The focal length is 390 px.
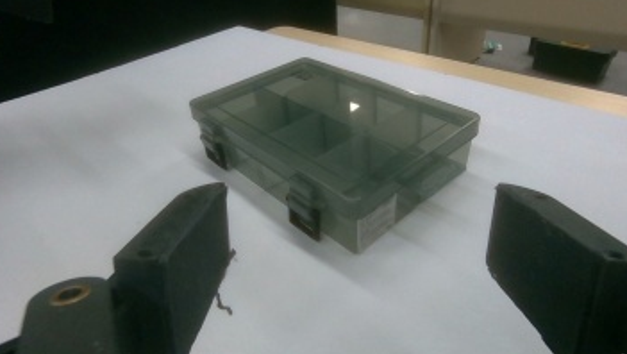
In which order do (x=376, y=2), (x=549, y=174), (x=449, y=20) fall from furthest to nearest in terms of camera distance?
1. (x=376, y=2)
2. (x=449, y=20)
3. (x=549, y=174)

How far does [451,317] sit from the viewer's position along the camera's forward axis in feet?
0.666

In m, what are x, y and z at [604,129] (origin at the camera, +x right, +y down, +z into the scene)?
(0.254, -0.041, 0.330)

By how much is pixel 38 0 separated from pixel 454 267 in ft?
1.365

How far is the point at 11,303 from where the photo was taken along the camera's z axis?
23.5cm

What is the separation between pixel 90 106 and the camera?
45.3cm

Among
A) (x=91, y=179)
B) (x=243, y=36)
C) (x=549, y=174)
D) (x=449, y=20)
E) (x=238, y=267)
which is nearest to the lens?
(x=238, y=267)

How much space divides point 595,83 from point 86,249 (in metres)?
2.237

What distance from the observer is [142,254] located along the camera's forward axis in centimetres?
6.8

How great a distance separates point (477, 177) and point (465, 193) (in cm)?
2.3

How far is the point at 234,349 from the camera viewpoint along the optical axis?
0.200 m

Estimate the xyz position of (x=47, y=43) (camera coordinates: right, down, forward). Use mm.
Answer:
(-493, -247, 730)

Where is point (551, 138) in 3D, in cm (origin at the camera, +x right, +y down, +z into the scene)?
(20.4, -3.3, 32.6)

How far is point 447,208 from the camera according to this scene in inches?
10.60

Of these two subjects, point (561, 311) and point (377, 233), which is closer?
point (561, 311)

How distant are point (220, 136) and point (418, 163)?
163 millimetres

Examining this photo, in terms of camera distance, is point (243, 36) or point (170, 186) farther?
point (243, 36)

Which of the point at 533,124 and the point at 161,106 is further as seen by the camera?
the point at 161,106

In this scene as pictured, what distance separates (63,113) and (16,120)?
4.8 centimetres

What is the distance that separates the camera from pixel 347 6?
2083 mm

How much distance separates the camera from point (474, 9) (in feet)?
5.282

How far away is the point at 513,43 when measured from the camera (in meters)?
2.304

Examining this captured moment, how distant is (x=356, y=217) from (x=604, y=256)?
15.9 cm
